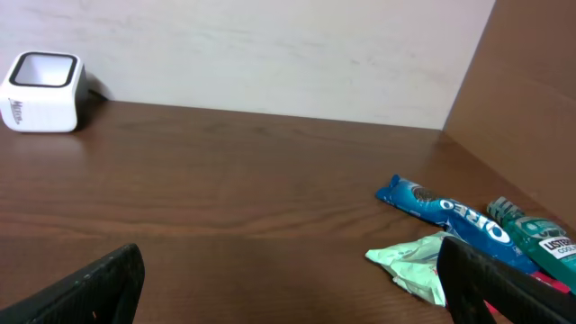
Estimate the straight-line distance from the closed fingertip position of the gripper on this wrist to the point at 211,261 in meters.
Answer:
0.214

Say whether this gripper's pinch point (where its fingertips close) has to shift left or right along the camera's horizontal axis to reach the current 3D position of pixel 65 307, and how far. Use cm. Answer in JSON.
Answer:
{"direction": "left", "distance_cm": 4.7}

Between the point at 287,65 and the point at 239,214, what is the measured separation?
13.63 inches

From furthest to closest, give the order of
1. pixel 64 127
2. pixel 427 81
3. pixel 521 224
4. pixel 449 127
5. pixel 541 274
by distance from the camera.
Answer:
1. pixel 449 127
2. pixel 427 81
3. pixel 64 127
4. pixel 521 224
5. pixel 541 274

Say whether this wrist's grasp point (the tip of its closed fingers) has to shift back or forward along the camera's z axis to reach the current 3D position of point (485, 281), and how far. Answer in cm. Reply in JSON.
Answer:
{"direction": "back", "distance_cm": 2.3}

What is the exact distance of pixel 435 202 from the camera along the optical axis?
1.239 ft

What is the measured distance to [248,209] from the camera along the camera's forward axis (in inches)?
14.17

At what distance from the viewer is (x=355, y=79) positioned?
620mm

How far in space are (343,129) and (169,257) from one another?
449mm

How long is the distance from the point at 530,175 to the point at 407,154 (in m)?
0.211

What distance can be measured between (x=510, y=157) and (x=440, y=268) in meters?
0.603

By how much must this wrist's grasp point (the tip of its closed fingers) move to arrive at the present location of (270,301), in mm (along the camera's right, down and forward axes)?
(-13, 91, 165)

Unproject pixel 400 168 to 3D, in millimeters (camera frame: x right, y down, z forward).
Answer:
(204, 14, 518)

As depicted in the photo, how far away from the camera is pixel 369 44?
58.5 centimetres

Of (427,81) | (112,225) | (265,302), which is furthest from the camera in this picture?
(427,81)

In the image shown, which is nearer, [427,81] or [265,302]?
[265,302]

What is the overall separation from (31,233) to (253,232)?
0.214 m

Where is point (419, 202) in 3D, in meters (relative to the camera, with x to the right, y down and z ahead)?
(0.178, 0.056, 0.386)

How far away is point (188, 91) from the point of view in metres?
0.570

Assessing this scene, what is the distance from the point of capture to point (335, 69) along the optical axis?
60.0 centimetres

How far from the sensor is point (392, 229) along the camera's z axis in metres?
0.372

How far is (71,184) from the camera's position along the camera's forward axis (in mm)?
345

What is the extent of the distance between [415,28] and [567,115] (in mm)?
298

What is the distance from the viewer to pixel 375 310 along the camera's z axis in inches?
10.62

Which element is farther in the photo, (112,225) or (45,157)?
(45,157)

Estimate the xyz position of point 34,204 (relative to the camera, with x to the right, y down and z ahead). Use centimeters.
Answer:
(-26.8, 4.7, 30.9)

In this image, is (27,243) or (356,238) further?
(356,238)
